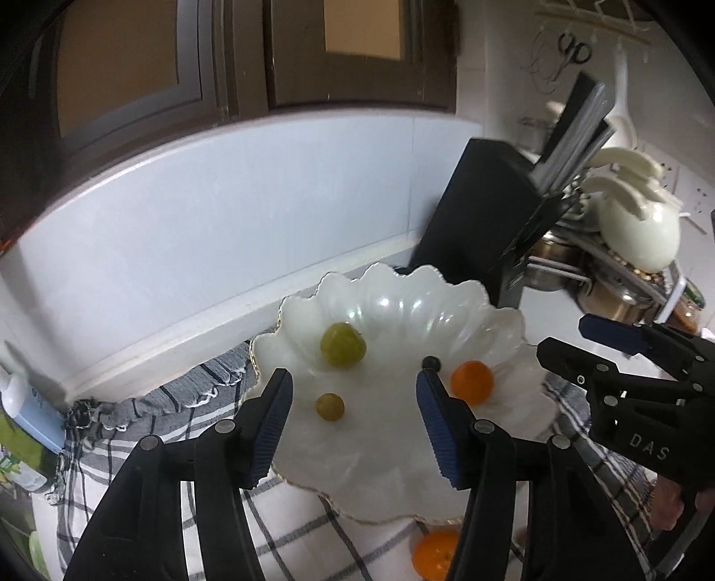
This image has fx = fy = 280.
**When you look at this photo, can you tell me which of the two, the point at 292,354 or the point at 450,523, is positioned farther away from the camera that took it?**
the point at 292,354

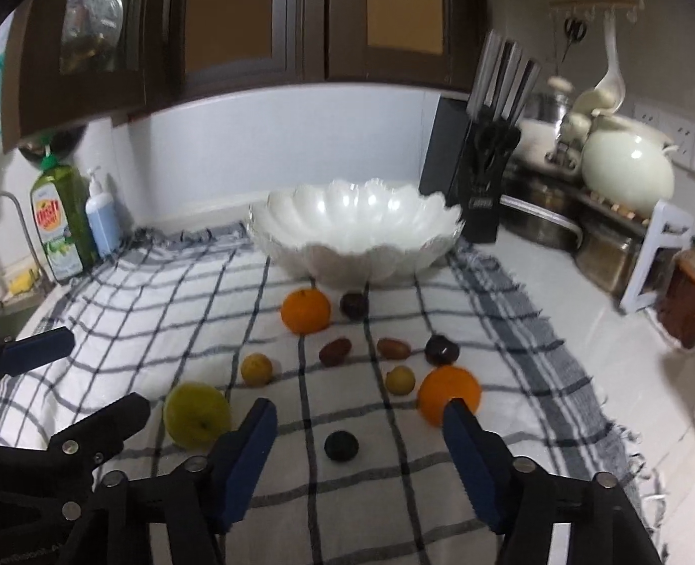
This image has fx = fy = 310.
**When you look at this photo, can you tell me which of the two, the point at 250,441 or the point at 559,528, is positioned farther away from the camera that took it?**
the point at 559,528

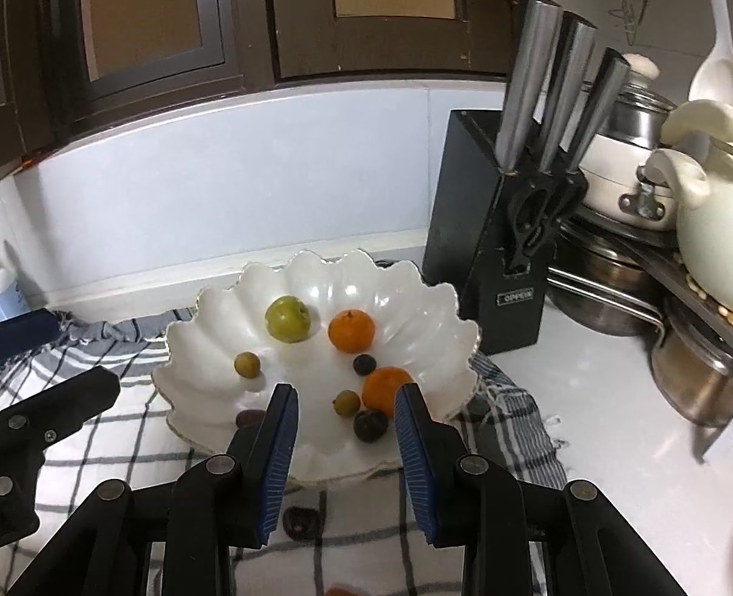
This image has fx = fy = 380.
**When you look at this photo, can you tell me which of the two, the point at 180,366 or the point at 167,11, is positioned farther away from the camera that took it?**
the point at 167,11

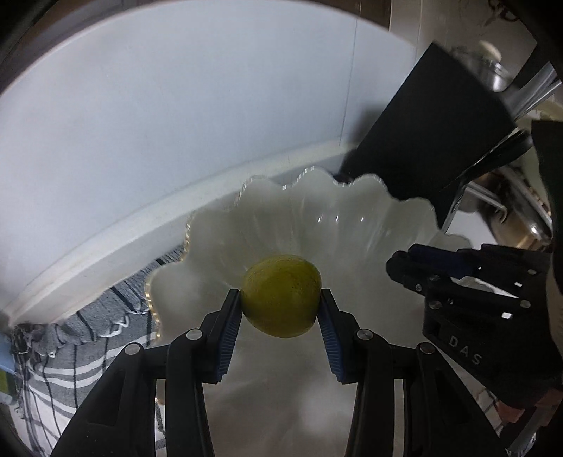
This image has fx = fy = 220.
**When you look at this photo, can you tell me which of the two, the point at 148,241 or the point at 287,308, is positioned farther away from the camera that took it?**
the point at 148,241

